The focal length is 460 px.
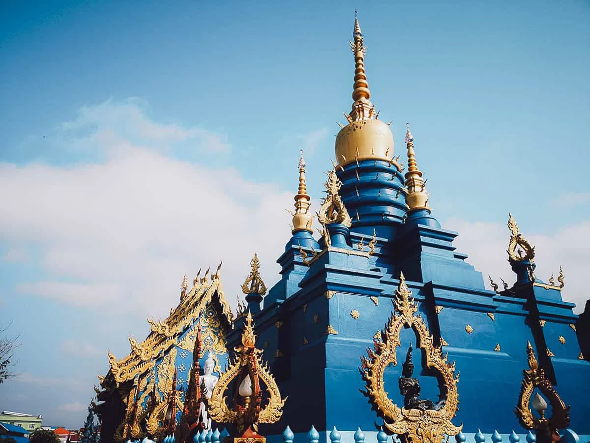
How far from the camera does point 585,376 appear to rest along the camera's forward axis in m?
13.2

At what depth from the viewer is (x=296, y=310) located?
1323 cm

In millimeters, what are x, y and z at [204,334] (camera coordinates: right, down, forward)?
(-3375, 4239, 17203)

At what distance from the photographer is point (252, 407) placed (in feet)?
16.9

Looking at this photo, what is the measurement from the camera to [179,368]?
16.1 m

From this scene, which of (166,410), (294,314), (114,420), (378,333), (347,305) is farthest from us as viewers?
(114,420)

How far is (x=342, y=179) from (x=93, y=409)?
14322 millimetres

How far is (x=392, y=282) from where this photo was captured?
12.6m

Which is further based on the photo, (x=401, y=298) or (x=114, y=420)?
(x=114, y=420)

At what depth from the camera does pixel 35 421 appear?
57.7m

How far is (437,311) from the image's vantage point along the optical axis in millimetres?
12430

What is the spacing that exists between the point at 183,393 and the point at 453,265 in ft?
31.9

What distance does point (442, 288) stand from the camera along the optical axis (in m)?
12.8

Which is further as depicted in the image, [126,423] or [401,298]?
[126,423]

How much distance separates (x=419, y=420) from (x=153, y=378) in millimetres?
11912

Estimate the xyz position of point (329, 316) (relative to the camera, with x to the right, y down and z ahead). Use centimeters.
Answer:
(83, 226, 1098)

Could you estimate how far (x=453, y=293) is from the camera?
12.9 meters

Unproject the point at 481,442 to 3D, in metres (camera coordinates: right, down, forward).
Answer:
(2.13, 2.53, 5.27)

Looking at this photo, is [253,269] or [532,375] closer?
[532,375]

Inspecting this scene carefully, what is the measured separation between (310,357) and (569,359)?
8.18 m

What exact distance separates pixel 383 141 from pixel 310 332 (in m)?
10.5

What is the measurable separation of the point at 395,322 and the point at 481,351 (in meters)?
7.77

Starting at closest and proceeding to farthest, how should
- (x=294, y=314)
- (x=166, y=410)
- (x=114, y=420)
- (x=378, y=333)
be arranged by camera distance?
(x=378, y=333), (x=166, y=410), (x=294, y=314), (x=114, y=420)
